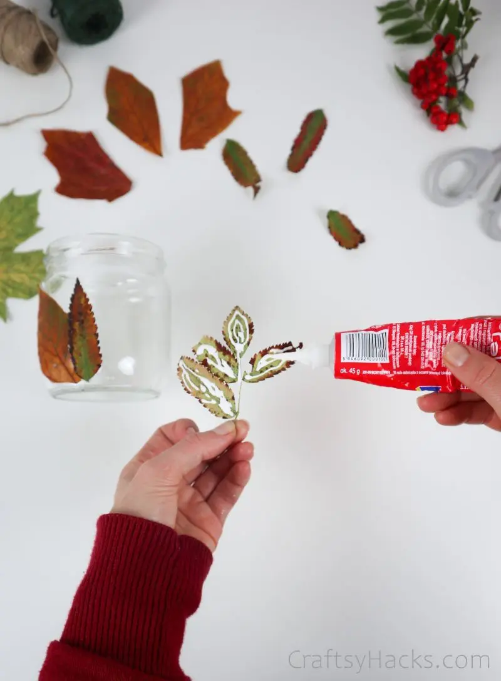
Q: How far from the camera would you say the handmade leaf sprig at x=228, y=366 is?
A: 50.4 cm
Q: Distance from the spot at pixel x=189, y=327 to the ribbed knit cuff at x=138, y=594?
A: 19.6 cm
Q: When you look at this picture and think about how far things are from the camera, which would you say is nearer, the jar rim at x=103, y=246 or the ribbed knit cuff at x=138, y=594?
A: The ribbed knit cuff
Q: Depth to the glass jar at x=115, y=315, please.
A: 53.6 cm
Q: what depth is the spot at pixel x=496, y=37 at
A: 58.1 cm
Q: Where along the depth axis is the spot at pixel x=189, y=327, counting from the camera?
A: 55.2 cm
